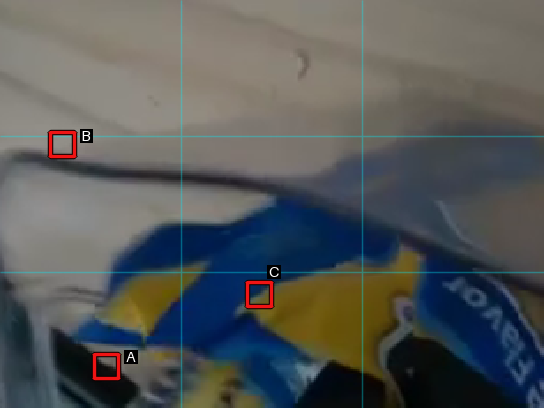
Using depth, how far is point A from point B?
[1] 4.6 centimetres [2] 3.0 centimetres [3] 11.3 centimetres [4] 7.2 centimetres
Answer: [3] 11.3 centimetres
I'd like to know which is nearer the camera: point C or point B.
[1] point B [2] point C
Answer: [2] point C
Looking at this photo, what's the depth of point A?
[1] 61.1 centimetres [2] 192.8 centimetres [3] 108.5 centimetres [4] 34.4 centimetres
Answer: [4] 34.4 centimetres
